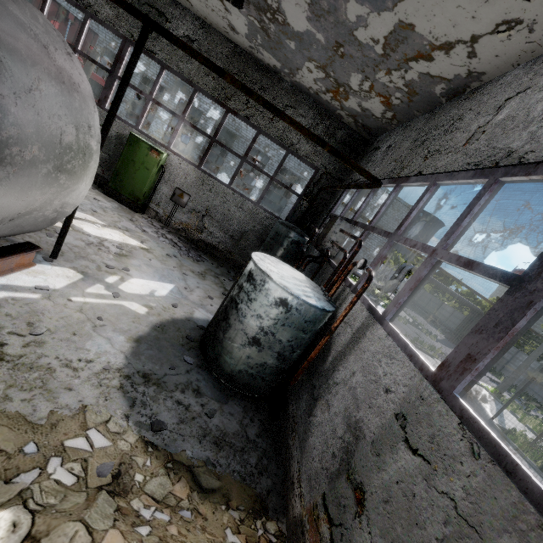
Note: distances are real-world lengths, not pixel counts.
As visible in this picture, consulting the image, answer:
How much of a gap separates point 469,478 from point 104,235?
8.46 meters

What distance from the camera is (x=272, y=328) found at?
4.68m

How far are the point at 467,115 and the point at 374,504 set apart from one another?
591 cm

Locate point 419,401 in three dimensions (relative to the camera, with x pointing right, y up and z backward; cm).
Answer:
(145, -128, -267)

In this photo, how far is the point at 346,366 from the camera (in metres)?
4.04

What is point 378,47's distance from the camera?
218 inches

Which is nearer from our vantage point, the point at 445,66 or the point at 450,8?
the point at 450,8

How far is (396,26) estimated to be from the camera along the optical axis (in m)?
4.81

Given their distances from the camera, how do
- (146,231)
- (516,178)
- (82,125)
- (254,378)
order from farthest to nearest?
(146,231) → (254,378) → (82,125) → (516,178)

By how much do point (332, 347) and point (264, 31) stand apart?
859 centimetres

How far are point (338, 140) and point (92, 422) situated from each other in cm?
1079

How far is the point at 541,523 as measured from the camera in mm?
1565

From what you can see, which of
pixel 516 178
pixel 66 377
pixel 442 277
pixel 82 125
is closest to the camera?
pixel 516 178

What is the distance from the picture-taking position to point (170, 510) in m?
2.86

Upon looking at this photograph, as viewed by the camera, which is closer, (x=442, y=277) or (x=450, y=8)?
(x=450, y=8)

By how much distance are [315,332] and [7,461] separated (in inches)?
164

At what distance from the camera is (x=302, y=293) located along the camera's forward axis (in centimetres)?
480

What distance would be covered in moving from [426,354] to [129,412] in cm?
1998

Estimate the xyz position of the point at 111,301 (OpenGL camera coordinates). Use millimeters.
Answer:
(-3081, -580, -5230)

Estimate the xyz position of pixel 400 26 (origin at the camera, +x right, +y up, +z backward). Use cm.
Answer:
(227, 429, -476)

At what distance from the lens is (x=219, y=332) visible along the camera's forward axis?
512 cm

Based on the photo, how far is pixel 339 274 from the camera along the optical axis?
5.53m

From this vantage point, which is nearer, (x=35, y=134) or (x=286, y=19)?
(x=35, y=134)
